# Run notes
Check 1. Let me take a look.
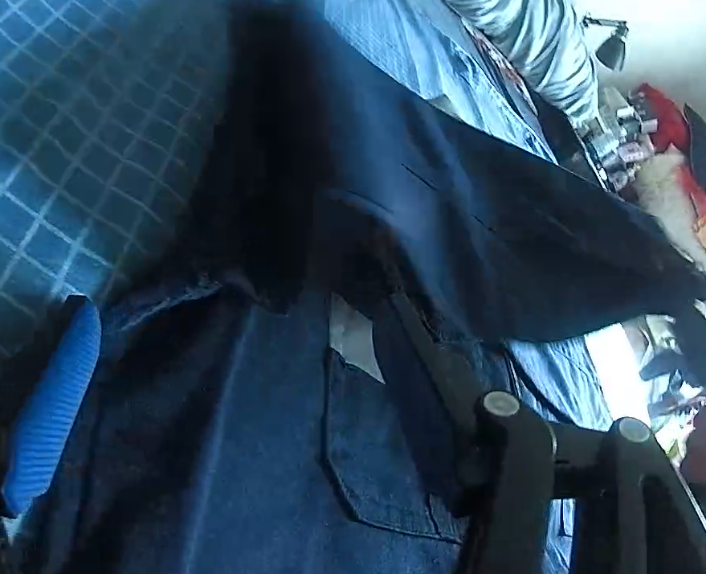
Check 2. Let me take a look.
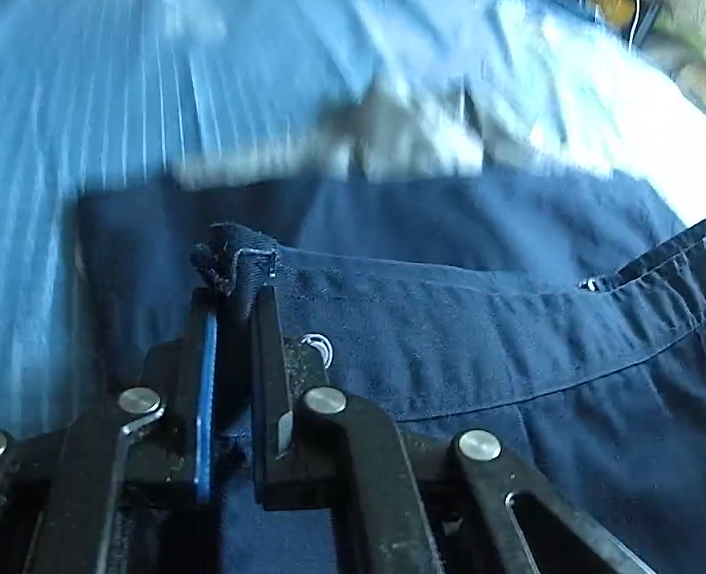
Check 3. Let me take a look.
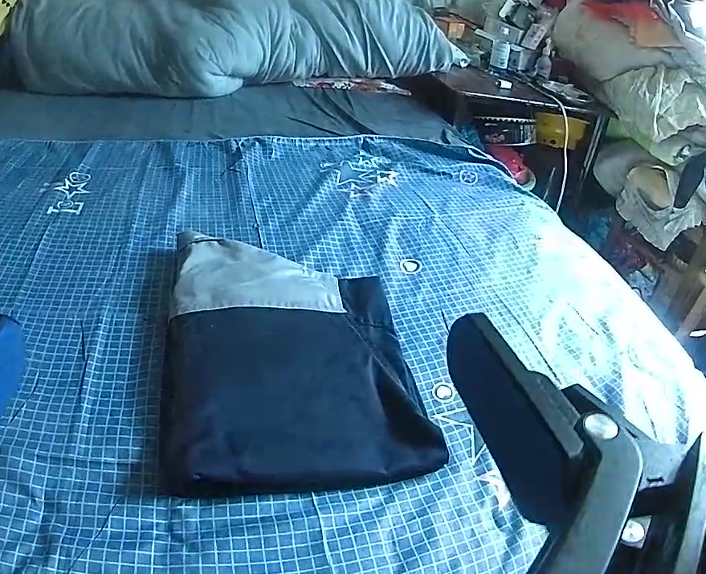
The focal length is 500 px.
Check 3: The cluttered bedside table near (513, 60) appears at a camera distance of 1627 mm.
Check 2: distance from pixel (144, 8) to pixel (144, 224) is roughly 289 mm
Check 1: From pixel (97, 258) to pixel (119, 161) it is 36 mm.
